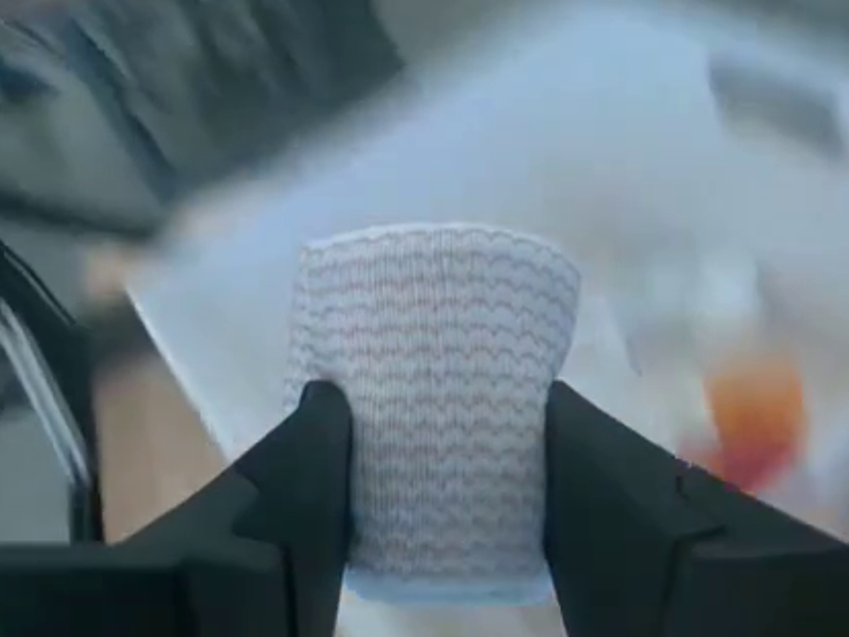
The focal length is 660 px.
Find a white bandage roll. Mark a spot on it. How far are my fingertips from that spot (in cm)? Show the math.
Where the fingertips would meet: pixel (425, 428), depth ~ 10.9 cm
White bandage roll: pixel (434, 310), depth ~ 9.9 cm
Forward = object depth - fingertip depth = 9.9 - 10.9 = -1.0 cm
Right of the fingertips ~ 0.0 cm
Down from the fingertips ~ -1.9 cm
Straight-line distance = sqrt(forward**2 + right**2 + down**2) = sqrt((-1.0)**2 + 0.0**2 + (-1.9)**2) = 2.1 cm
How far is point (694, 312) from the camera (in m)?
0.484
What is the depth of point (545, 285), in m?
0.101
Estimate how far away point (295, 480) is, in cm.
7.4
